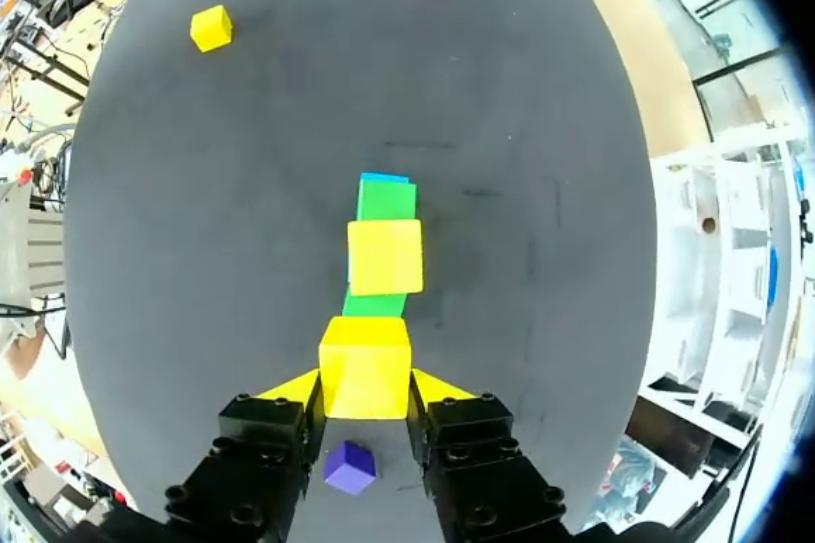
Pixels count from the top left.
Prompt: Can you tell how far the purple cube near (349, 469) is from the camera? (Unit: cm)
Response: Somewhere near 18.5 centimeters.

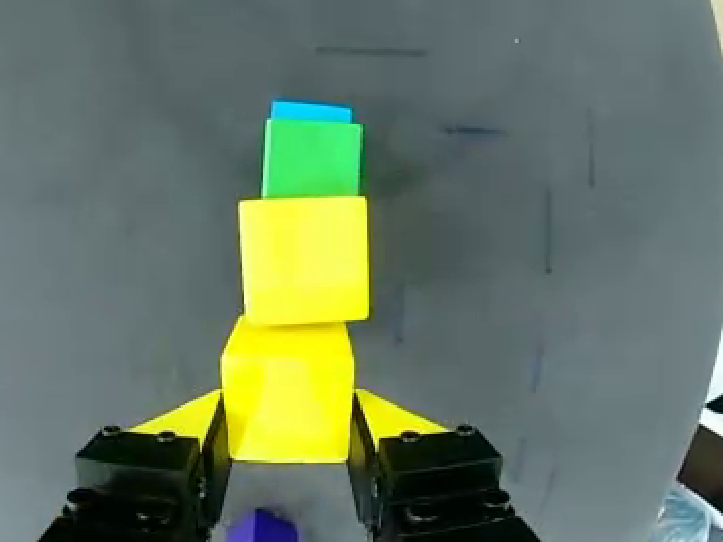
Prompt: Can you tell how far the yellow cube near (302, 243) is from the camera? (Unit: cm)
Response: Somewhere near 9.8 centimeters.

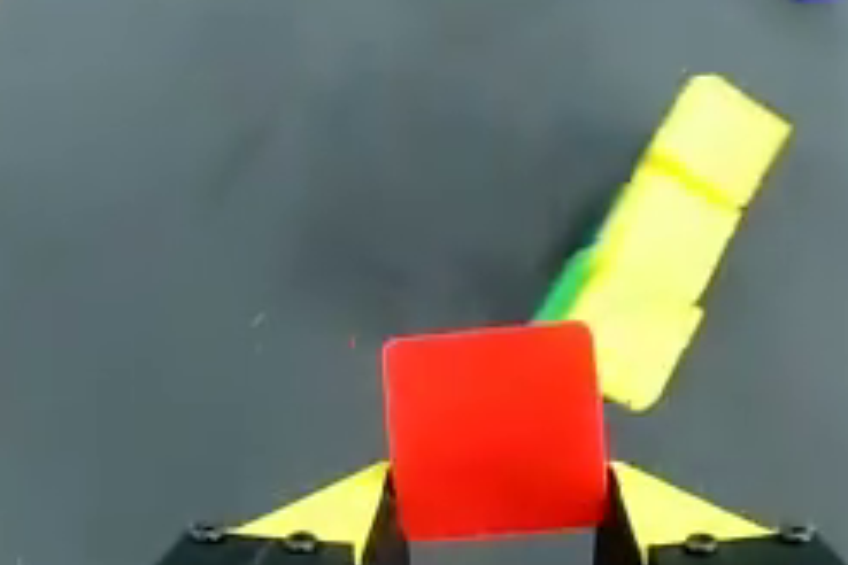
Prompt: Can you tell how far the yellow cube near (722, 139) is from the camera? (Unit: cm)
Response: Somewhere near 20.5 centimeters.

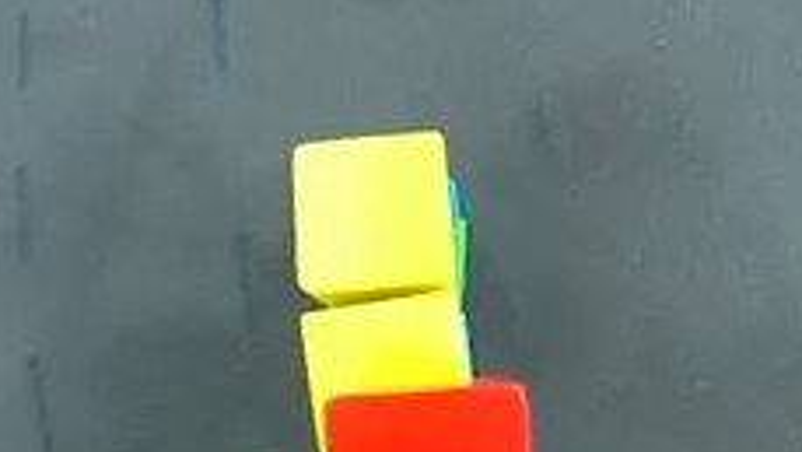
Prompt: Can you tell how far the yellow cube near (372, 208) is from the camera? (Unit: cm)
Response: Somewhere near 14.2 centimeters.

